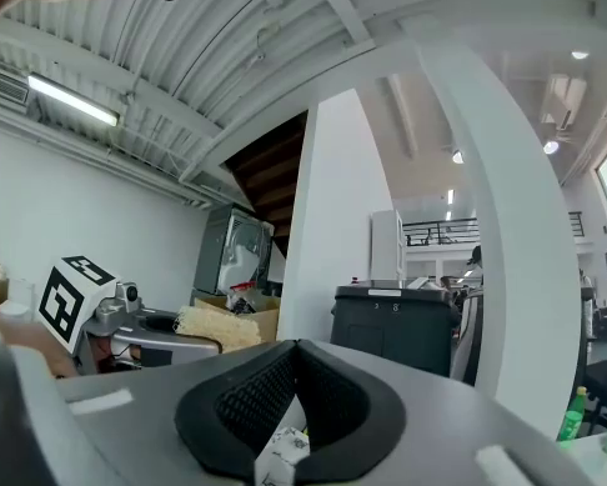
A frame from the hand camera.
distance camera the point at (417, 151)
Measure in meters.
Approximately 3.495 m
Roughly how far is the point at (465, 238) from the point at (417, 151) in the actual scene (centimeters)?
Approximately 276.8 cm
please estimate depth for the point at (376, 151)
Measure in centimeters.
Approximately 262.7 cm
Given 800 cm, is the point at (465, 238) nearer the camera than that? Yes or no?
Yes
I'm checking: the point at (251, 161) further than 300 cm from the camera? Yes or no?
No
